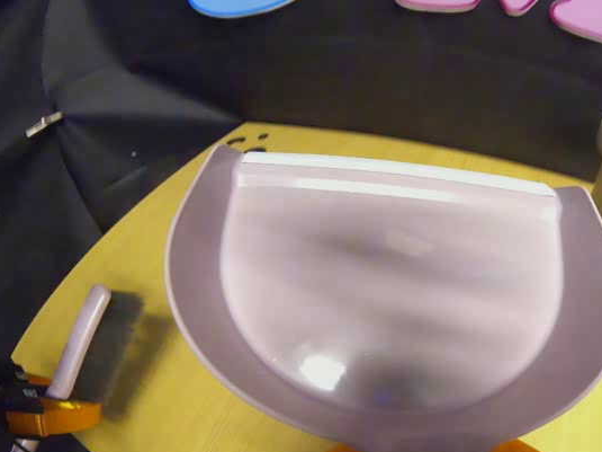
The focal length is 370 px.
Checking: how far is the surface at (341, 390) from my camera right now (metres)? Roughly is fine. The surface at (341, 390) sits 0.14 metres from the camera.
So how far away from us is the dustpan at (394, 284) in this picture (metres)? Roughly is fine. From where the picture was taken, the dustpan at (394, 284) is about 0.16 metres away.
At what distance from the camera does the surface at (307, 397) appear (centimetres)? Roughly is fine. The distance between the lens and the surface at (307, 397) is 14 centimetres.
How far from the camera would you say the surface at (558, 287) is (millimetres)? From the viewpoint of this photo, the surface at (558, 287) is 138 millimetres away.
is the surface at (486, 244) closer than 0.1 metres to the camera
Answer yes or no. No.
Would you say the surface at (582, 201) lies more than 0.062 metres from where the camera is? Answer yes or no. Yes.
